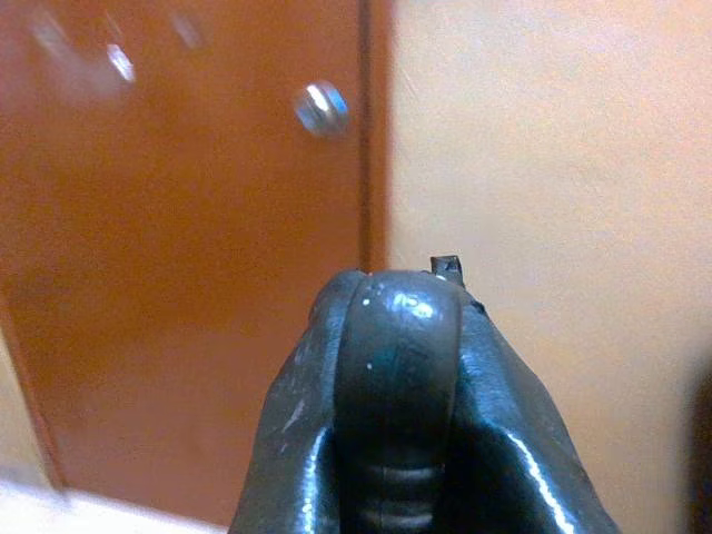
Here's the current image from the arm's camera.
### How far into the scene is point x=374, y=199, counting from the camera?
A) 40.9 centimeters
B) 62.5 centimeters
B)

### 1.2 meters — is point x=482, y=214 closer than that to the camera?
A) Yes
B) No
A)

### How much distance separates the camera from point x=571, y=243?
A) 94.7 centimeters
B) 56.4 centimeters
B)

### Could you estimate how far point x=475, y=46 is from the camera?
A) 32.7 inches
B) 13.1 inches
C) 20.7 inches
C)

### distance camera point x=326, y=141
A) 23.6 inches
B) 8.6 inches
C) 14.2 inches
A)

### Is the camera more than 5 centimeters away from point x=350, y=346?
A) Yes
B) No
A)

